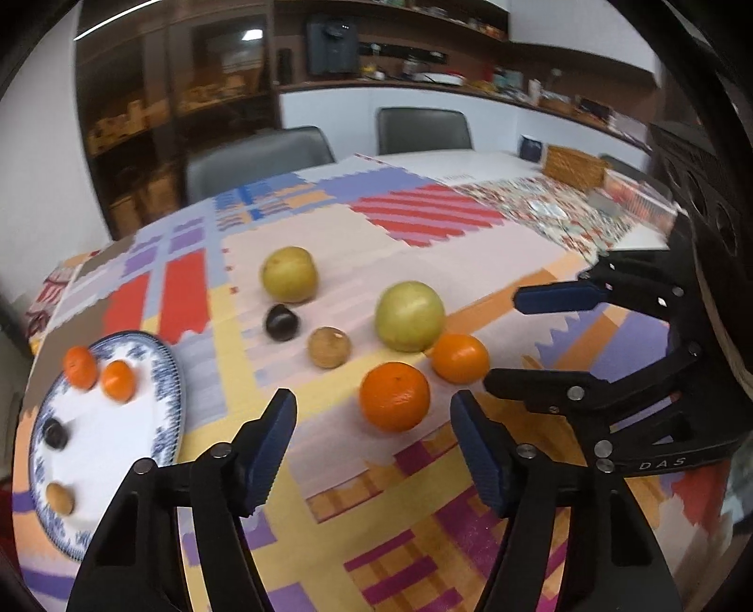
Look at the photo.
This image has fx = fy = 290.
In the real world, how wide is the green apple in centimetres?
I'd put it at 4.9 centimetres.
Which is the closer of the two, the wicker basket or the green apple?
The green apple is closer.
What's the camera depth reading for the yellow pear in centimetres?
Estimated at 21.6 centimetres.
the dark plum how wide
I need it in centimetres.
2.8 centimetres
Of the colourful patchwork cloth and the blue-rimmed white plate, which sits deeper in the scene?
I'd go with the blue-rimmed white plate.
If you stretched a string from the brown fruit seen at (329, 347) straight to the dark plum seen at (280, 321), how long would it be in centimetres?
That's roughly 4.7 centimetres.
